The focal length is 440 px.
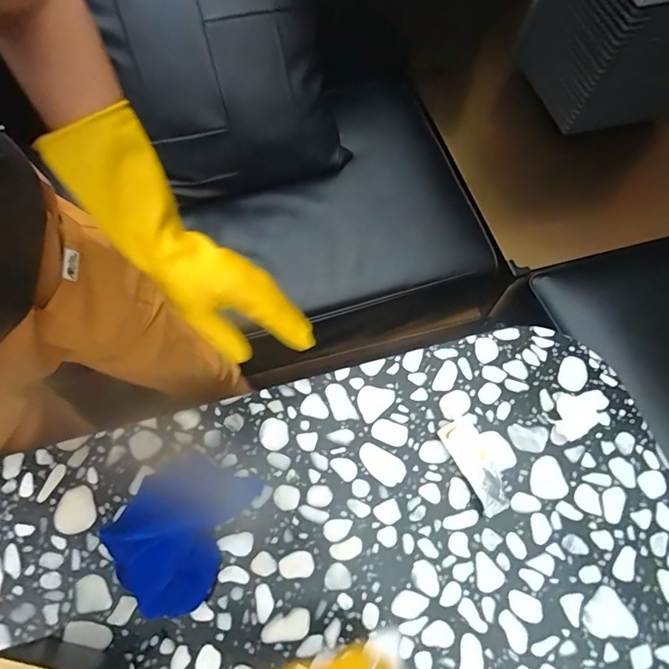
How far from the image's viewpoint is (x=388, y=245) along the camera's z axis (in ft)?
3.099

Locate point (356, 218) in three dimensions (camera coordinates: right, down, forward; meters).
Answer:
(0.048, -0.250, 0.958)

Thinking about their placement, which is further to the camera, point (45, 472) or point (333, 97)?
point (333, 97)

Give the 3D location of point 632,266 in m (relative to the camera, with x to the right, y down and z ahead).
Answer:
(0.618, -0.141, 0.920)

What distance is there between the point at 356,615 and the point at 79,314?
0.434 meters

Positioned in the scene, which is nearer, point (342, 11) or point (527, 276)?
point (527, 276)

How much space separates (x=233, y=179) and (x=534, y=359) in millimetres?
674

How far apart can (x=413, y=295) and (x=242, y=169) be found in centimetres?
43.4

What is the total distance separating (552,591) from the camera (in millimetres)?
467

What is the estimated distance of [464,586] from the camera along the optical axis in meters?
0.469

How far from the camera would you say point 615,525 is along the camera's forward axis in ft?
1.618

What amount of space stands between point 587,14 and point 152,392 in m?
1.221

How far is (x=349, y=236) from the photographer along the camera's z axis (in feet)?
3.110

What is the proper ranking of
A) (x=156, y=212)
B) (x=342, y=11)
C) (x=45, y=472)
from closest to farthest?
1. (x=156, y=212)
2. (x=45, y=472)
3. (x=342, y=11)

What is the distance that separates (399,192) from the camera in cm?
98.7

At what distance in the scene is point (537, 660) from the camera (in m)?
0.442

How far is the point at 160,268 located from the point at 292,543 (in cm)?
32.0

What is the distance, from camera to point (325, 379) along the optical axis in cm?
56.0

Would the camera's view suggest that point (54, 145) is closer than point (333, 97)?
Yes

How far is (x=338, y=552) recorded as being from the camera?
1.579 ft

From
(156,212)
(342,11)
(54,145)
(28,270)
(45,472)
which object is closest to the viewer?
(54,145)

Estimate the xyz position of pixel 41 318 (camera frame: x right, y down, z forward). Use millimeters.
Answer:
(-292, -16, 442)

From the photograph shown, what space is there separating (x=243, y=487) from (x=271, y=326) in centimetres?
20.3
